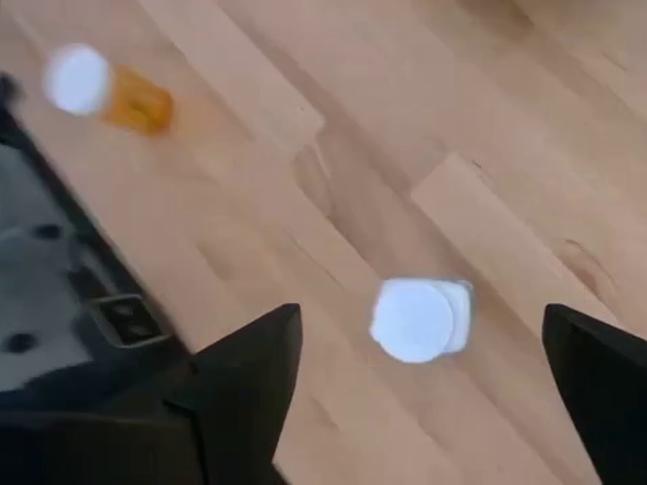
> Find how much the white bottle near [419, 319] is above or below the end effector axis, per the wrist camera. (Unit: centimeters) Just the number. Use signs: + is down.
4.9
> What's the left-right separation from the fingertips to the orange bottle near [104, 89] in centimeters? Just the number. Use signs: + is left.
19.4
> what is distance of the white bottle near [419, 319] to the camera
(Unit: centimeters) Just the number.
20.5
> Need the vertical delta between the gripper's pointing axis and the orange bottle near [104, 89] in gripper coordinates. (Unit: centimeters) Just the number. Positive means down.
-5.1
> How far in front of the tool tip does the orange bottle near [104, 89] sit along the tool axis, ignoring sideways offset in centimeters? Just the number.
20.5
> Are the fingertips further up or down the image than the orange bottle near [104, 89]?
down
